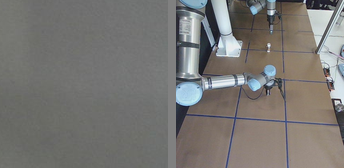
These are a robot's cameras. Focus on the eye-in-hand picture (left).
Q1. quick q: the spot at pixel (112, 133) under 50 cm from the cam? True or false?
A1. True.

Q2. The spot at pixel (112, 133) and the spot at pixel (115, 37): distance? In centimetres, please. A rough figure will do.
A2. About 5 cm.

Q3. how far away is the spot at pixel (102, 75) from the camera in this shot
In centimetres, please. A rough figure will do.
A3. About 20 cm.

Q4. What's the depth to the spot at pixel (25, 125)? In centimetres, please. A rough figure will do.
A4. About 21 cm.

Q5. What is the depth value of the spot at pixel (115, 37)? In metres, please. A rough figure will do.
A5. About 0.20 m.

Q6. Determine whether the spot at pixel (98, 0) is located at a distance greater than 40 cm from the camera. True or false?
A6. False.

